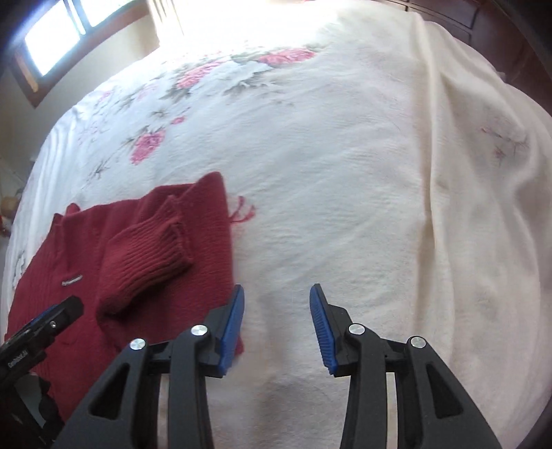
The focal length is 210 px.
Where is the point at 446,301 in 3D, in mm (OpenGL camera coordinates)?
(127, -49, -115)

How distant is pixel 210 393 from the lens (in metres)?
0.123

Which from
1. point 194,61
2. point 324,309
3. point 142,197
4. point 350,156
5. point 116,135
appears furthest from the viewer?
point 194,61

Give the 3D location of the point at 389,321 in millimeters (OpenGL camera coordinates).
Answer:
(80, -60, -125)

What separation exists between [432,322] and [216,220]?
18.4cm

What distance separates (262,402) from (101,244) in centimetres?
25.9

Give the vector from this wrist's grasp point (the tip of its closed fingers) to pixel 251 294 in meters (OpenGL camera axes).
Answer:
(-0.020, -0.007, -0.024)

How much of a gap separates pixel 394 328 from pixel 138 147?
425 millimetres

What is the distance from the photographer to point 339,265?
0.495 feet

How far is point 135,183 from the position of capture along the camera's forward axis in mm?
248

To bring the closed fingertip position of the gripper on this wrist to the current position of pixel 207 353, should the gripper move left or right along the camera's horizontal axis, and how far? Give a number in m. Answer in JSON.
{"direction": "left", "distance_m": 0.027}

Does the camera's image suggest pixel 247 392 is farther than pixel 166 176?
No

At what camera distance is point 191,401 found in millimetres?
42

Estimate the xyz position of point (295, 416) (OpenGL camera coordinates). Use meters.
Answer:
(0.013, -0.127, -0.110)

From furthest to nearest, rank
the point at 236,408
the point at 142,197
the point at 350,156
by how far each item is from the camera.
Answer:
1. the point at 142,197
2. the point at 350,156
3. the point at 236,408

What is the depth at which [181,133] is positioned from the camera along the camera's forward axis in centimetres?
26.1

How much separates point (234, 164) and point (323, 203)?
10.1 centimetres

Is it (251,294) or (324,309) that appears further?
(251,294)

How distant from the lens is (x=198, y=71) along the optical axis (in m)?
0.375

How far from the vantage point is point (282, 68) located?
288 mm

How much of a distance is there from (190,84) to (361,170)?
40.8 centimetres

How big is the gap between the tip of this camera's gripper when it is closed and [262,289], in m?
0.027

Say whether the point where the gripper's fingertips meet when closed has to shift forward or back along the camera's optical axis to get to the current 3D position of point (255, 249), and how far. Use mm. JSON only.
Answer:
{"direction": "forward", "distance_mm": 38}

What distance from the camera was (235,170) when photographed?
0.205 metres

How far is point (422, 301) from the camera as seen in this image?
0.125 meters

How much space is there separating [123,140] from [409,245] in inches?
20.05

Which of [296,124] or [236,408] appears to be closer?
[236,408]
